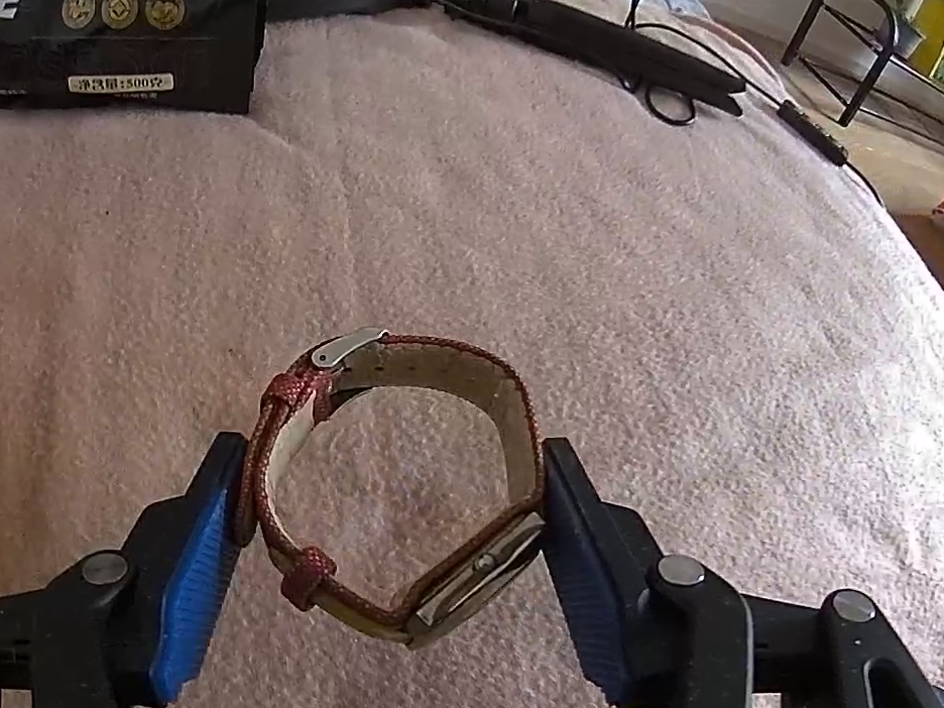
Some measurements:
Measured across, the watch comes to 0.053 m.
